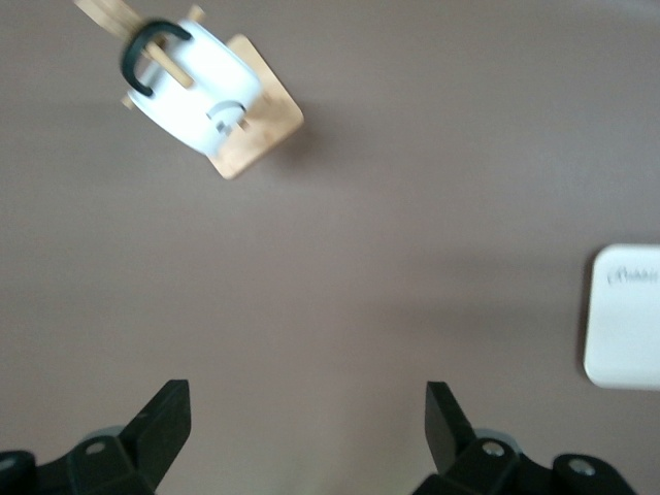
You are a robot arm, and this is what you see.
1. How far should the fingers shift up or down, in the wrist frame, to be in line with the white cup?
You need 16.7 cm up.
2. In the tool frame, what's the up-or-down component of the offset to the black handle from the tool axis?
Looks like 22.5 cm up.
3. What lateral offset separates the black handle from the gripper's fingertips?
Just about 12.7 cm left.
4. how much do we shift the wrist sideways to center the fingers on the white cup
10.8 cm left.
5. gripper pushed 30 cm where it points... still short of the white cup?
no
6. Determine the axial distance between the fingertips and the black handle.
Around 16.5 cm forward.
